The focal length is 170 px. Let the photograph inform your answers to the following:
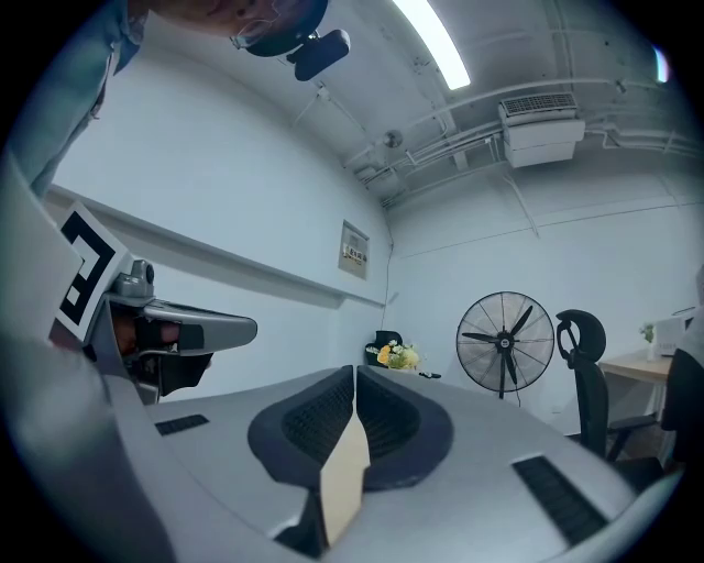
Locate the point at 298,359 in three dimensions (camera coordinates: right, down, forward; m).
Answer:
(-0.484, 0.672, 1.263)

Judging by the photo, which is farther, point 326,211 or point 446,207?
point 446,207

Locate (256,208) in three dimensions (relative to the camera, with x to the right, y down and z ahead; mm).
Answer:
(-699, -494, 1008)

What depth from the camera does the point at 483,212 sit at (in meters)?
1.682

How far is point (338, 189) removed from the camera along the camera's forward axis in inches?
68.20

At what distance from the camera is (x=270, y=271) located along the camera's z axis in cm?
114.2

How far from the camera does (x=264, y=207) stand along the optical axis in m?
1.052

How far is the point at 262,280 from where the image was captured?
3.715 ft

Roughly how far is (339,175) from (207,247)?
1.608 meters

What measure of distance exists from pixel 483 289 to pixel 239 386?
2336mm

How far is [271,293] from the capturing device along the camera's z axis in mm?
1177

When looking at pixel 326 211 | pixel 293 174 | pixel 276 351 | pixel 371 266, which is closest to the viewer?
pixel 276 351

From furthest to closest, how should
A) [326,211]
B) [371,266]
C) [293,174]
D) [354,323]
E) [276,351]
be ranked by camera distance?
[371,266] → [354,323] → [326,211] → [293,174] → [276,351]

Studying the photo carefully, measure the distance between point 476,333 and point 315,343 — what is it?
4.687 ft

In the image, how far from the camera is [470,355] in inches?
46.97

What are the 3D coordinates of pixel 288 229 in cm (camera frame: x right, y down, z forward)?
(-52.3, -38.3, 119.7)

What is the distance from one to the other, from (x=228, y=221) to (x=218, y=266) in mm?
302

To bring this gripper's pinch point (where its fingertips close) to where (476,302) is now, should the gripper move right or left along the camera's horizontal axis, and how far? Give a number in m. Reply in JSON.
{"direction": "right", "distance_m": 1.051}

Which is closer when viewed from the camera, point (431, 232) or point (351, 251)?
point (351, 251)

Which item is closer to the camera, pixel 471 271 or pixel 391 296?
pixel 471 271

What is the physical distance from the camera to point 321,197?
1.517 metres

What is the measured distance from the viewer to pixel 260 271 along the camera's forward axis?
1.127 meters

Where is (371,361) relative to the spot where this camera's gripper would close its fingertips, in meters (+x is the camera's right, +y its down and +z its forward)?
(0.162, 0.821, 1.534)

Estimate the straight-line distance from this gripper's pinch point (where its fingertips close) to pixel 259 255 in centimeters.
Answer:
110.9

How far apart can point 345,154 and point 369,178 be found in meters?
0.464

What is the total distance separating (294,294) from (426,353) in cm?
155.5

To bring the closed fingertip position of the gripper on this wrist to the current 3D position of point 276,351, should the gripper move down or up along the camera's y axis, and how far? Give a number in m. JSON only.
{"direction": "down", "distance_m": 0.501}
